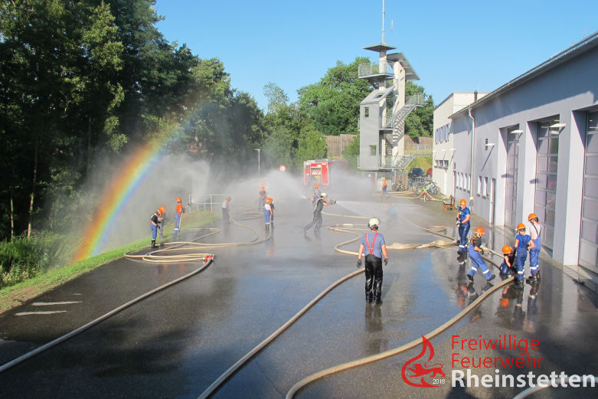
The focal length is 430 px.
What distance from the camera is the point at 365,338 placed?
23.8 ft

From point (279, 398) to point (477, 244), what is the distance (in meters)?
6.82

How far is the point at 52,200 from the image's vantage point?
21.3m

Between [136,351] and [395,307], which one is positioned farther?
[395,307]

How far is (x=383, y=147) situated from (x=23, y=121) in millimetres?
30759

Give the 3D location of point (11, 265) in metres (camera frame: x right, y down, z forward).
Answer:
(-10.77, 2.47, 16.35)

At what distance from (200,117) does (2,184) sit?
18.8 m

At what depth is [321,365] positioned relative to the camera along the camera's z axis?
6282 millimetres

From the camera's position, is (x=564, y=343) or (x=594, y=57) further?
(x=594, y=57)

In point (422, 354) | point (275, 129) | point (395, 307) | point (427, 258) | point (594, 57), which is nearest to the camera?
point (422, 354)

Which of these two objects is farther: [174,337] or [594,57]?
[594,57]

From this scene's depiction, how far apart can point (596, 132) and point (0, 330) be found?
557 inches

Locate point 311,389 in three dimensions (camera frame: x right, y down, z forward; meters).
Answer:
(0.16, 2.46, 5.64)

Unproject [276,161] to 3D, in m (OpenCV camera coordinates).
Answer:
(-3.27, -5.35, 61.92)

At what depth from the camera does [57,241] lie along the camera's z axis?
67.9ft

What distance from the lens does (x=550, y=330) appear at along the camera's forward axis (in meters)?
7.53

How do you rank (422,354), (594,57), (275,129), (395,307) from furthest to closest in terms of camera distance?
(275,129) → (594,57) → (395,307) → (422,354)

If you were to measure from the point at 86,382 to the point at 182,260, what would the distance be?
7837 millimetres

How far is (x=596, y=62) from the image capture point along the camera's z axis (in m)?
10.6

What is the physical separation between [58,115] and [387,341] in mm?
20782

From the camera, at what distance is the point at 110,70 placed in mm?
22349

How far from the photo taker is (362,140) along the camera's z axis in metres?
42.5

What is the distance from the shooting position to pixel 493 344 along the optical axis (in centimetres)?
693
